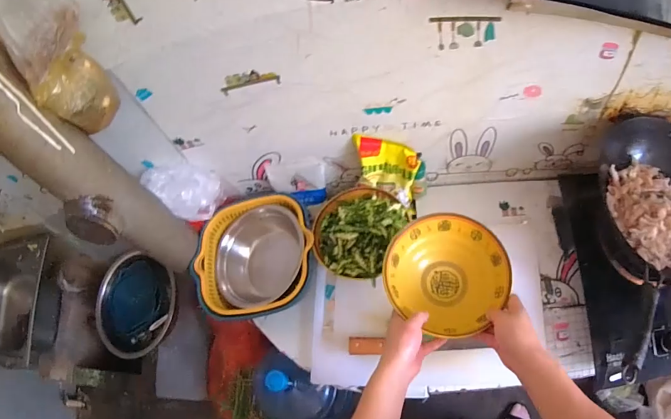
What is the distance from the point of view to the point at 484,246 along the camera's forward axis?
554 millimetres

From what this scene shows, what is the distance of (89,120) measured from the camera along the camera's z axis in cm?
45.9

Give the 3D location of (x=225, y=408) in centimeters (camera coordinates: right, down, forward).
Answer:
(-41.4, 68.4, 120.5)

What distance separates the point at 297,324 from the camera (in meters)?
0.76

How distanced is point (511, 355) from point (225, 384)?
1.11 metres

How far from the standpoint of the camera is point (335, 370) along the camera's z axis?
0.65 meters

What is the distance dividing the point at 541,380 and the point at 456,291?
226 millimetres

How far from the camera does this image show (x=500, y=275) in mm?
520

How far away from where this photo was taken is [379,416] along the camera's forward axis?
397 mm

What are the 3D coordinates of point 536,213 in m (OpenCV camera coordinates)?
(0.422, -0.001, 0.743)

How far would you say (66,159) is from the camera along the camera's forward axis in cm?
45.1

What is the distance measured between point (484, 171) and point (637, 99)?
357 mm

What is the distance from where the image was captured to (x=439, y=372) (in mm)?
666

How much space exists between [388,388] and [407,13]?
1.543ft

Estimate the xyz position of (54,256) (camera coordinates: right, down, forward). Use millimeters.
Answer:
(-986, 113, 1075)

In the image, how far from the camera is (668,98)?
48.9 cm
